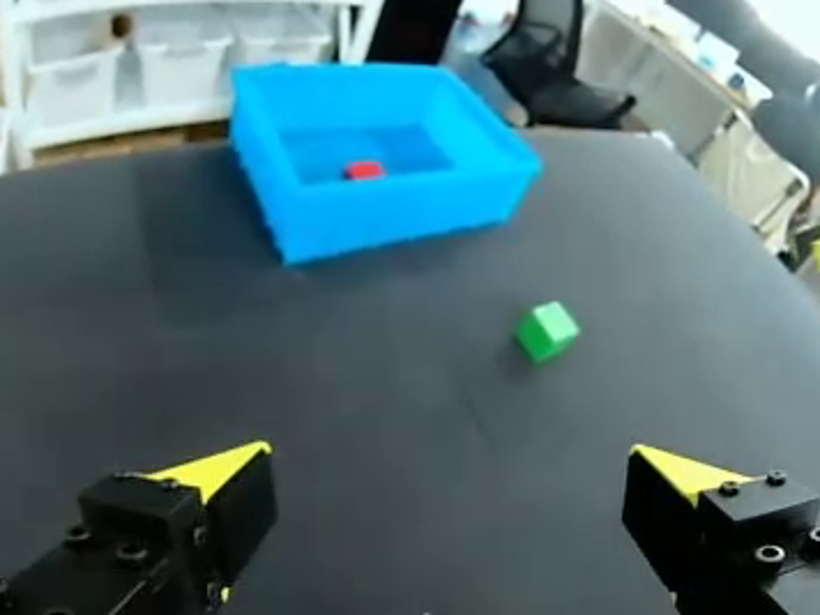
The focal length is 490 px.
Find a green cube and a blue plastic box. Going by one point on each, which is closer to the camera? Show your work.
Green cube: pixel (549, 330), depth ≈ 34.3 cm
Blue plastic box: pixel (369, 107), depth ≈ 45.5 cm
Compare the depths: 34.3 < 45.5
Closer to the camera: green cube
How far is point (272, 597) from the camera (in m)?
0.188
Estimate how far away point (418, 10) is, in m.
1.570
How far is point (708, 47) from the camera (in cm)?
255.9
